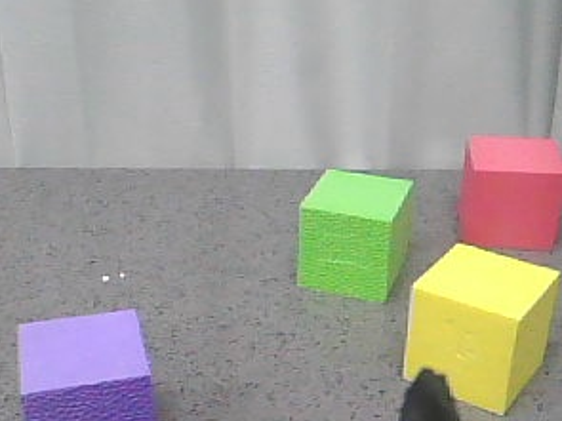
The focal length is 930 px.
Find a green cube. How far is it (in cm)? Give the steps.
Pixel: (359, 216)
Opposite edges: (345, 295), (362, 174)
Size in pixels = √((362 - 345)² + (295 - 174)²) = 122 px
Physical size ≈ 8.1 cm
Depth = focal length · physical size / size in pixels = 930 · 8.1 / 122 = 61.7 cm
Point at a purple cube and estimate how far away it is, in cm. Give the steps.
Pixel: (88, 378)
Opposite edges: (24, 407), (152, 390)
Size in pixels = √((152 - 24)² + (407 - 390)²) = 129 px
Physical size ≈ 5.9 cm
Depth = focal length · physical size / size in pixels = 930 · 5.9 / 129 = 42.5 cm
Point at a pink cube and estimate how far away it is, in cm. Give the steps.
Pixel: (515, 178)
Opposite edges: (510, 246), (514, 138)
Size in pixels = √((514 - 510)² + (246 - 138)²) = 108 px
Physical size ≈ 7.8 cm
Depth = focal length · physical size / size in pixels = 930 · 7.8 / 108 = 67.2 cm
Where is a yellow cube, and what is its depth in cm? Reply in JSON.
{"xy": [481, 313], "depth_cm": 48.1}
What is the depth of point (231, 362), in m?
0.546
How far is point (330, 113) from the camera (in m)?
0.758
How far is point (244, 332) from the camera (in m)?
0.573
